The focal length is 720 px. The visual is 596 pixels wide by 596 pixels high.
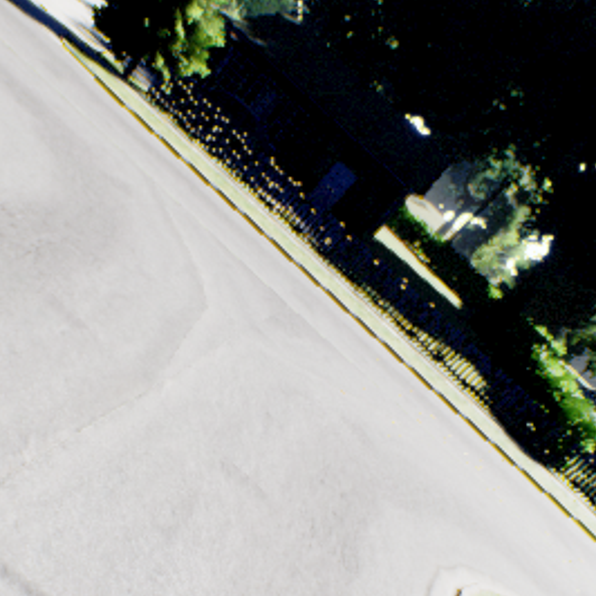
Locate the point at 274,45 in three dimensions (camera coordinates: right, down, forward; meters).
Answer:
(-1.29, -11.32, 35.71)

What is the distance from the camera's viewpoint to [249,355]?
11064 millimetres

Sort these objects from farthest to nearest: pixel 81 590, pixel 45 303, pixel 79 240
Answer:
pixel 79 240 > pixel 45 303 > pixel 81 590

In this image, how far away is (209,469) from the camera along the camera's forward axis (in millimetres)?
7216

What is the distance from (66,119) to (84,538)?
37.4 feet

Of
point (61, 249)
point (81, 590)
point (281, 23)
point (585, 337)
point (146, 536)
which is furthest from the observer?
point (585, 337)

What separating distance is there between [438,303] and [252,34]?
1731cm

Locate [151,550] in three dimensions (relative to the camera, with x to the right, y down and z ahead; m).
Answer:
(-1.18, 2.03, 5.43)

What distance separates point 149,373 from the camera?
8.03 meters

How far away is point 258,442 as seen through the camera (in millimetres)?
8668

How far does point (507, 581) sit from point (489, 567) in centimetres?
42

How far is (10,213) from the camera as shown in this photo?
8.89 m

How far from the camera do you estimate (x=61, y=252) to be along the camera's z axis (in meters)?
9.07

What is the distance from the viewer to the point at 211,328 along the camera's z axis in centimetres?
1079

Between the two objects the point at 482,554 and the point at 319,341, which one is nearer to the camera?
the point at 482,554

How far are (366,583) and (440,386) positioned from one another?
1315 centimetres

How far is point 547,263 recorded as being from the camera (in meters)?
45.3

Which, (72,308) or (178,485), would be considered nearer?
(178,485)

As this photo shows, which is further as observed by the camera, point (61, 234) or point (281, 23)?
point (281, 23)

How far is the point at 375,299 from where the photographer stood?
84.5 ft

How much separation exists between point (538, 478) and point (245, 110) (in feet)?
57.0

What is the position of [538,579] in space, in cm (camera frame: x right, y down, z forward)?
(427, 504, 1260)

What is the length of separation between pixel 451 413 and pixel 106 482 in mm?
14649
